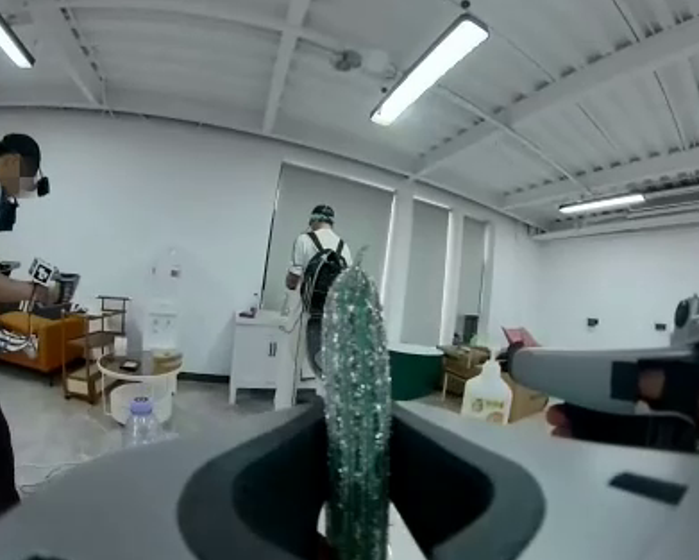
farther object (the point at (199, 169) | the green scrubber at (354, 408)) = the point at (199, 169)
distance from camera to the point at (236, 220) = 2.49 m
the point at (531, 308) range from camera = 4.01 m
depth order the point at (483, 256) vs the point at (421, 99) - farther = the point at (483, 256)
